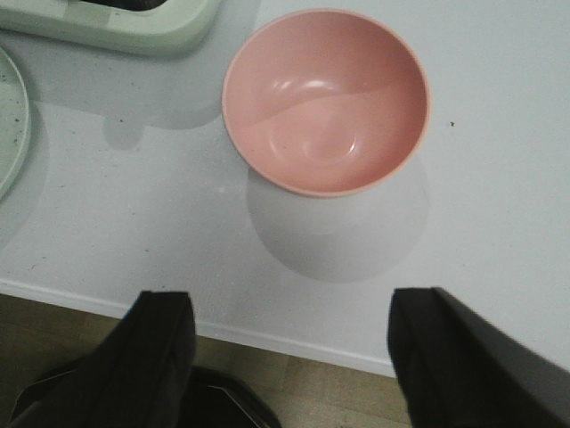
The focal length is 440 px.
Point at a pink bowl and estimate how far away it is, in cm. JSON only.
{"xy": [325, 98], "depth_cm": 32.5}
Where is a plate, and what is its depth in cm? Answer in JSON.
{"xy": [14, 104], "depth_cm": 34.6}
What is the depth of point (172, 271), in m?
0.315
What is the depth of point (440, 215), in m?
0.322
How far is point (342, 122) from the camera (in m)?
0.324
